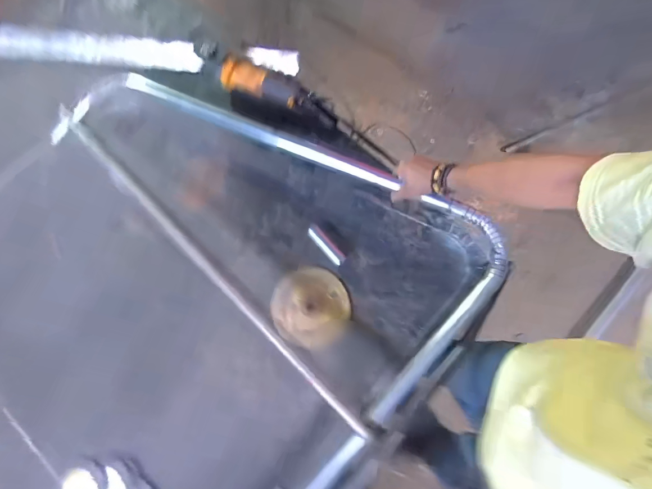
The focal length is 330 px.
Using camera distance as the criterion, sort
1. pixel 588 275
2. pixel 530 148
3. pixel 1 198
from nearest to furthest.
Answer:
pixel 1 198 < pixel 588 275 < pixel 530 148

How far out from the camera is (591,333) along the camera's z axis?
1.228m

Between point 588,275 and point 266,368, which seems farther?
point 588,275

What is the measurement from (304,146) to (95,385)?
67.9 centimetres

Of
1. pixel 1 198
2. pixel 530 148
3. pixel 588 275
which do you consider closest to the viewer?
pixel 1 198

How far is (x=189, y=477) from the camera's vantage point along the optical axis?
706 millimetres

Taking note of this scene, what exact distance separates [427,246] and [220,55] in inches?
29.05

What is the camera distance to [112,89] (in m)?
0.839

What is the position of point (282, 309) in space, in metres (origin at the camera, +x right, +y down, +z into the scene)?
(-0.100, 0.149, 0.756)

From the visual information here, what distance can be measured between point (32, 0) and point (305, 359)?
1595 mm

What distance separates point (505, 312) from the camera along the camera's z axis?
4.380 feet

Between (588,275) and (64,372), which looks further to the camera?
(588,275)

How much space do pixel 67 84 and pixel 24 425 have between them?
0.865 metres

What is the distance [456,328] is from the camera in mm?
632

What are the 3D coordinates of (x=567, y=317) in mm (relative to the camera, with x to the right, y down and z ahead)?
(926, 279, 1258)

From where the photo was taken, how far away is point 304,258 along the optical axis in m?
0.798

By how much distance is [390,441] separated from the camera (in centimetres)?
64.3

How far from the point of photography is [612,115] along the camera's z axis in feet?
5.286

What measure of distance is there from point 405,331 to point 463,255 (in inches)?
9.27

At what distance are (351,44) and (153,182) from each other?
128.1 centimetres

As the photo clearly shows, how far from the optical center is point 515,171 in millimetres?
508

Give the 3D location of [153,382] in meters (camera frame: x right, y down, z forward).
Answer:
(-0.377, 0.302, 0.718)

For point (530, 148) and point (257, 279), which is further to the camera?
point (530, 148)
